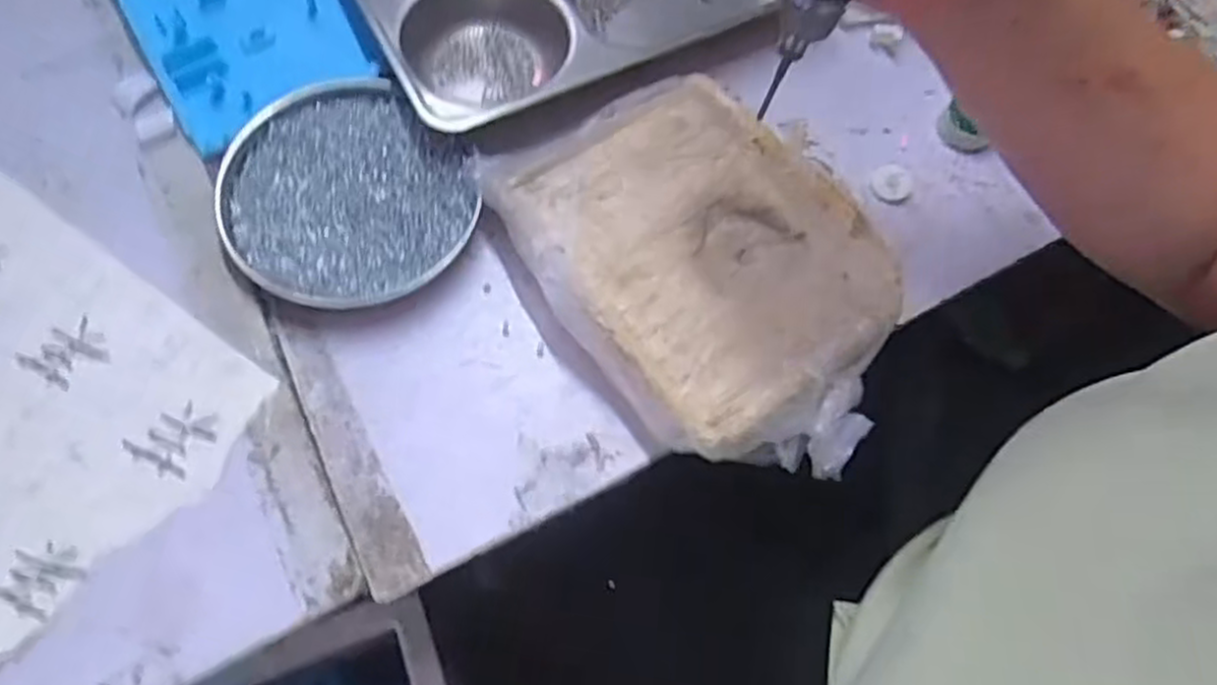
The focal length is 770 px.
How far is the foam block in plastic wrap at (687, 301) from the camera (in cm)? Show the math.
Edge pixels: (557, 138), (836, 478)
Real size ≈ 23.1 cm
Apparent size = √((836 − 557)² + (478 − 138)²) = 440 px
Depth = focal length × real size / apparent size = 770 × 23.1 / 440 = 40.4 cm
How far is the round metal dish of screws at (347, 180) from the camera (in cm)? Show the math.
Edge pixels: (215, 196), (482, 198)
Real size ≈ 14.5 cm
Apparent size = √((482 − 215)² + (198 − 196)²) = 267 px
Depth = focal length × real size / apparent size = 770 × 14.5 / 267 = 41.8 cm
